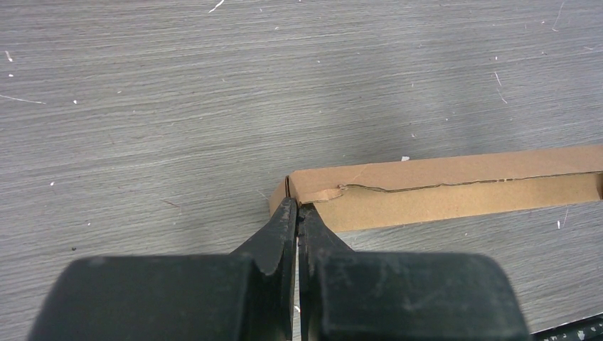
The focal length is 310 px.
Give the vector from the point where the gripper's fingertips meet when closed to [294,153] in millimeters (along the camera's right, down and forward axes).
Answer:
(-4, -36, 141)

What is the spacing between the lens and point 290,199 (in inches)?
5.70

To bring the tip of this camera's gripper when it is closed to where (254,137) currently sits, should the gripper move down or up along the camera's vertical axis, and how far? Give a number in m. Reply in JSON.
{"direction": "up", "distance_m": 0.050}

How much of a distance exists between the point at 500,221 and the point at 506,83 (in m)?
0.156

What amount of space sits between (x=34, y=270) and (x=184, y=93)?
18.8 cm

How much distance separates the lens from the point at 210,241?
0.872ft

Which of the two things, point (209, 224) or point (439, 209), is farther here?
point (209, 224)

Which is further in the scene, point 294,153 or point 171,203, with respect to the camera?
point 294,153

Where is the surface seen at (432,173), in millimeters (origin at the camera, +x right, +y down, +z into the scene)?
(66, 1, 154)

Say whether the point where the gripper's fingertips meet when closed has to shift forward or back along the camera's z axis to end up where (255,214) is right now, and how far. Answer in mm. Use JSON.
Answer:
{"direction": "forward", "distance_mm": 126}

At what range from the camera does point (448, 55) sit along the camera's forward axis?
0.337 meters

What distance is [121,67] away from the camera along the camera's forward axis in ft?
0.909

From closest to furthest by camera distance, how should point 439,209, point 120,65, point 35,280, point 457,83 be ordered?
1. point 439,209
2. point 35,280
3. point 120,65
4. point 457,83

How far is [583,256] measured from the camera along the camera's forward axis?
32.3cm

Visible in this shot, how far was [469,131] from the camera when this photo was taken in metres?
0.325

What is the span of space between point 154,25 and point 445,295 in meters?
0.336

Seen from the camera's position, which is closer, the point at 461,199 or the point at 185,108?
the point at 461,199

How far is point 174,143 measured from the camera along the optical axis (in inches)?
10.80

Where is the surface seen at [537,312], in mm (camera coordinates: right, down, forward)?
(237, 141, 305)

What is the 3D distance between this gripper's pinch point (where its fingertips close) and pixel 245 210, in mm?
135

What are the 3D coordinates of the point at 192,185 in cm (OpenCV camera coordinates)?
(-9.6, 1.1, 27.1)

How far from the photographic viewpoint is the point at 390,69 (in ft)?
1.055

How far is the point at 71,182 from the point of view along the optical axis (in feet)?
0.838

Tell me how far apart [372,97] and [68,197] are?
0.290 m

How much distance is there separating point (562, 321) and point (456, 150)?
0.201m

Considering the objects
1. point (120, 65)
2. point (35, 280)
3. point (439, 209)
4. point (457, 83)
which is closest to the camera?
point (439, 209)

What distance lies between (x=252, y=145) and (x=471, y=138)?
0.229 m
